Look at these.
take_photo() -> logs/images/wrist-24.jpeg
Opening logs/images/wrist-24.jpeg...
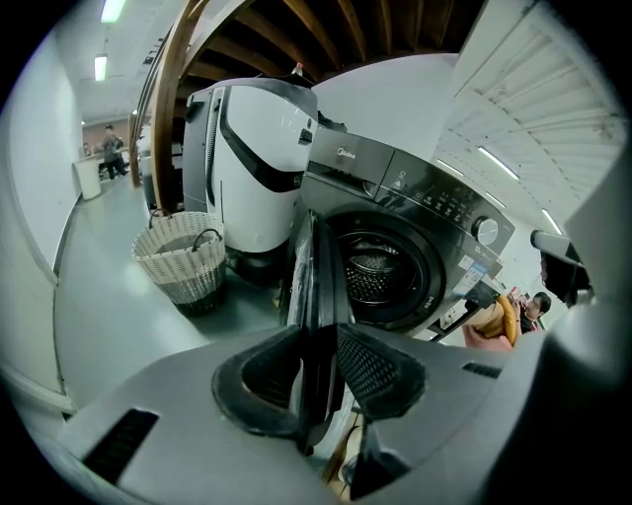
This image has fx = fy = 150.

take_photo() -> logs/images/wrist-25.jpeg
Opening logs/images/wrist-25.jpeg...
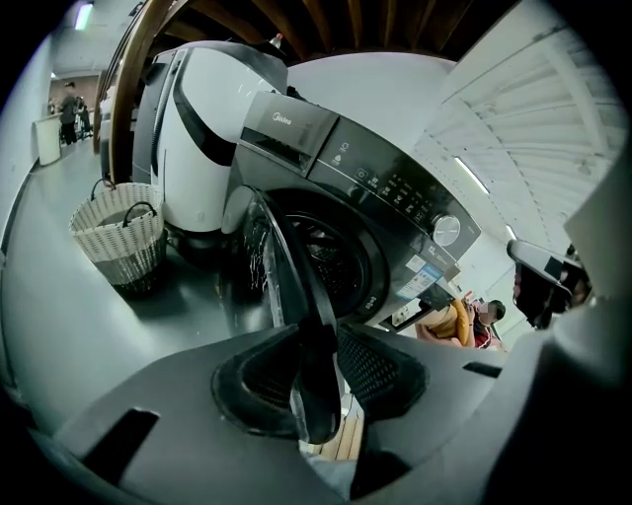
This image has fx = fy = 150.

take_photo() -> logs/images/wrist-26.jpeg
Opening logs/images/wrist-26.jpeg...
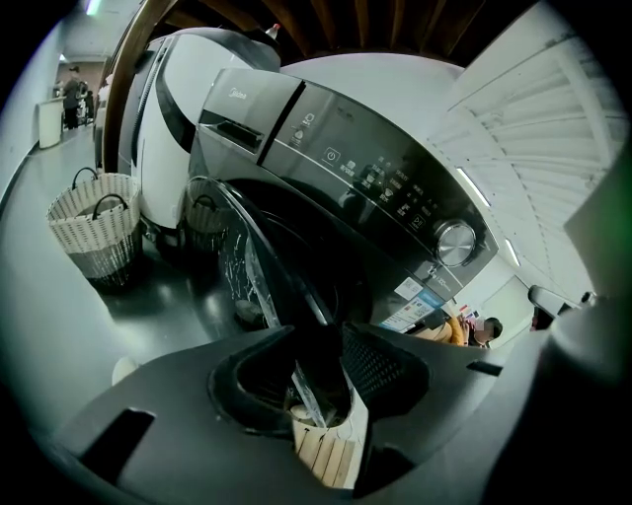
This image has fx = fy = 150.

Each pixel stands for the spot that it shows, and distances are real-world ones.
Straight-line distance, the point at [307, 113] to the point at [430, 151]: 0.158 m.
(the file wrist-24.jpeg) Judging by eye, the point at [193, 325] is 0.605 m from the camera.
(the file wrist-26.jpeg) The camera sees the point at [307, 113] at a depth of 0.147 m.
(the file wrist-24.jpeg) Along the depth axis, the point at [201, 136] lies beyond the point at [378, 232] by 0.106 m.
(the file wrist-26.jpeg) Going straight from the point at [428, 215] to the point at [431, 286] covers 0.121 m.
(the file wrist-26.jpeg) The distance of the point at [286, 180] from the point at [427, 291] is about 0.284 m.
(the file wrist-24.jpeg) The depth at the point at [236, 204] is 0.618 m.
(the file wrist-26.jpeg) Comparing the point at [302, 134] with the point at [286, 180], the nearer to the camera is the point at [302, 134].
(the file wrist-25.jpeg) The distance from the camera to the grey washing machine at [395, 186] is 0.240 m.
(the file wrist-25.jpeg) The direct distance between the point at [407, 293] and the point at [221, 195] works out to 0.796 m.
